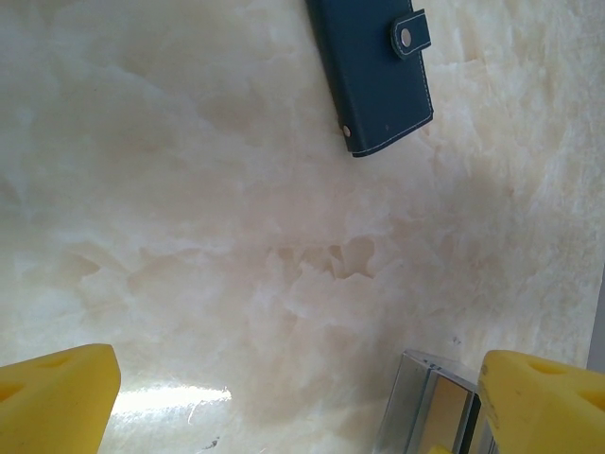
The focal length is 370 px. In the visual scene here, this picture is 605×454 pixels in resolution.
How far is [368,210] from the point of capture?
0.774 ft

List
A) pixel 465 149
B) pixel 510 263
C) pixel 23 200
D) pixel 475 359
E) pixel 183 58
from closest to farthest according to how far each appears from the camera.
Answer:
pixel 23 200, pixel 183 58, pixel 465 149, pixel 475 359, pixel 510 263

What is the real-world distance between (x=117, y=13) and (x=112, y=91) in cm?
2.9

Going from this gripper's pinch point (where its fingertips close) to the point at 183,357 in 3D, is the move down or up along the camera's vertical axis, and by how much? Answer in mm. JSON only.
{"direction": "down", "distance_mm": 25}

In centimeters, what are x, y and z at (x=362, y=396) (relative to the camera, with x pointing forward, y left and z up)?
(25.3, -4.5, -11.4)

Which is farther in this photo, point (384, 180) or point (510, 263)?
point (510, 263)

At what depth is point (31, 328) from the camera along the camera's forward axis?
5.25 inches

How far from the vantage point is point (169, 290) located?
0.163 m

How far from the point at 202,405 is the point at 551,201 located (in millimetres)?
437

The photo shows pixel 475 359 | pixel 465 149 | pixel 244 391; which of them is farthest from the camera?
pixel 475 359

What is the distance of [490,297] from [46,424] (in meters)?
0.370

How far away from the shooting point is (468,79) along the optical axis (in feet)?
0.953

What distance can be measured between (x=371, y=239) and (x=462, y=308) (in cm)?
14.3

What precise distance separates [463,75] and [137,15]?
0.793 ft

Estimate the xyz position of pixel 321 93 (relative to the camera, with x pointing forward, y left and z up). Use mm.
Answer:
(203, -14, 75)

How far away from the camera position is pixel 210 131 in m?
0.167

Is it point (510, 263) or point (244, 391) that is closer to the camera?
point (244, 391)

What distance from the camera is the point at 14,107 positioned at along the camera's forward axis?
0.124 m

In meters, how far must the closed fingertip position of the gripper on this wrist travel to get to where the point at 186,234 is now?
0.093

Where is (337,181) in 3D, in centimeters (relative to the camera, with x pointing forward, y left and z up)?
(21.8, -2.4, 2.9)

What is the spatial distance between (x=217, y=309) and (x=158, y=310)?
2.9cm

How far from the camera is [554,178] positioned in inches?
16.69

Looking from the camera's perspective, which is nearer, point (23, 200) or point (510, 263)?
point (23, 200)

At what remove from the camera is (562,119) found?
42.1 centimetres

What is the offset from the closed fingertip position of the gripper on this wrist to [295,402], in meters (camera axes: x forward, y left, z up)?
(0.122, 0.001, -0.066)

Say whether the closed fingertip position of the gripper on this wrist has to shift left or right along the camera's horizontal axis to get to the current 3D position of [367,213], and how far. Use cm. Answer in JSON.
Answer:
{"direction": "right", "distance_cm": 4.4}

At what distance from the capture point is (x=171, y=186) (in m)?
0.159
